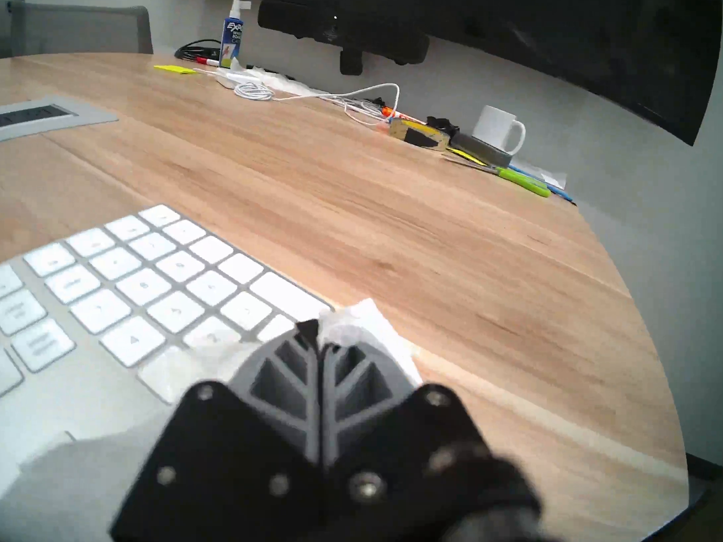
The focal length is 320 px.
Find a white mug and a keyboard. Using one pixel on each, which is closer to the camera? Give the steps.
White mug: pixel (493, 129), depth ≈ 68.1 cm
Keyboard: pixel (68, 341), depth ≈ 9.4 cm
Compare the depths: 9.4 < 68.1
Closer to the camera: keyboard
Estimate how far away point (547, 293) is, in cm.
21.6
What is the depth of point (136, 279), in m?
0.124
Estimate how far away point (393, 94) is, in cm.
87.5
